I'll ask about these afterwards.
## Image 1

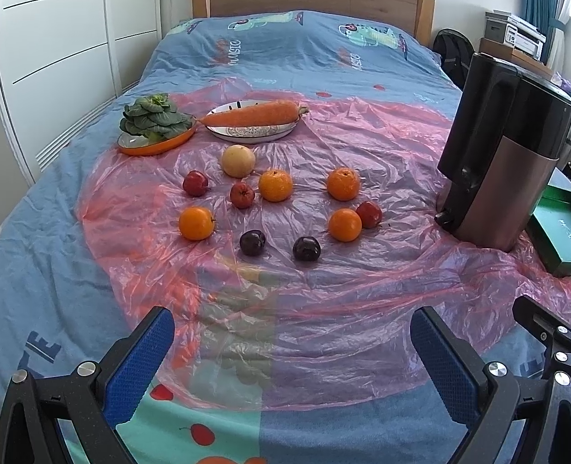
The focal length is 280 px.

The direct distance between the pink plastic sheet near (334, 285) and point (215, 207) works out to 180 mm.
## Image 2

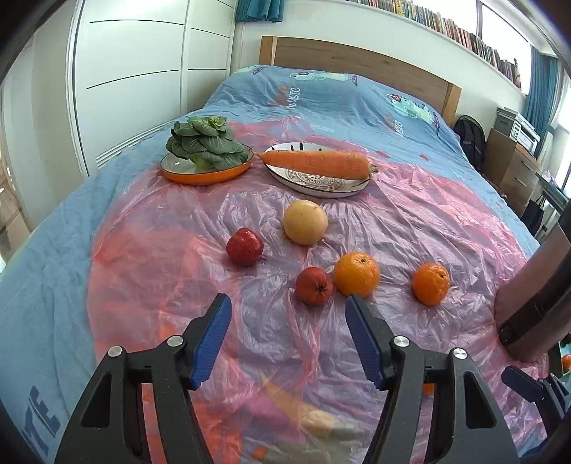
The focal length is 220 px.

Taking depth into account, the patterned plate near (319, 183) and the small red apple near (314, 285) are 202 mm apart.
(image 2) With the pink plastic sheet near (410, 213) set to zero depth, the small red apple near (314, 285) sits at -122 mm.
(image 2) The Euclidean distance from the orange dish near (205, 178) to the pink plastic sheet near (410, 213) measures 319 mm.
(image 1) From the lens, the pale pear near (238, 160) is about 396 mm away.
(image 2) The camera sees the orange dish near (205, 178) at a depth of 306 mm.
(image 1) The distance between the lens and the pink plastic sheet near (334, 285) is 269 mm.
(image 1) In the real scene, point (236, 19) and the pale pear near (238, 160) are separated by 1241 mm, point to point.
